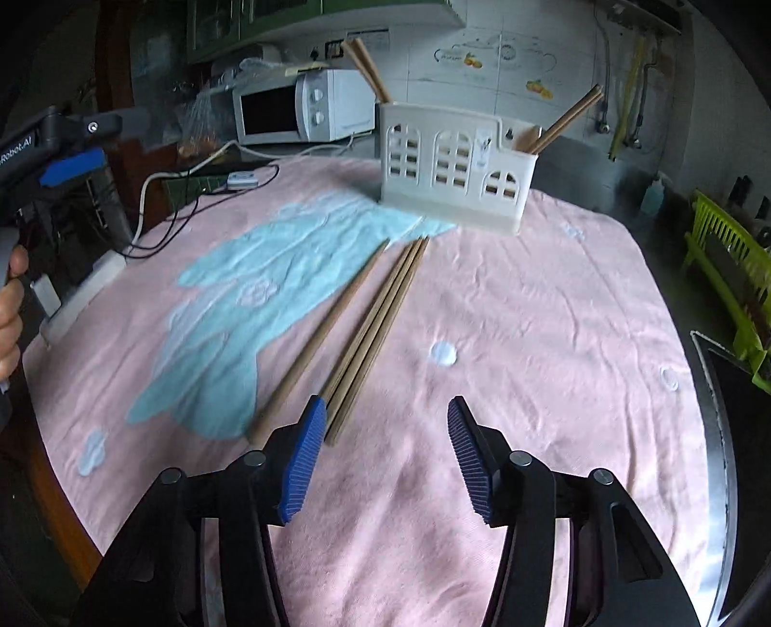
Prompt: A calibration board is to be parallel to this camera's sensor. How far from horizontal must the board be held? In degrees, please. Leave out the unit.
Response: 46

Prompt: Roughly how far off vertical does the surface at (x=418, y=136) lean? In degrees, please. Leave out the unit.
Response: 1

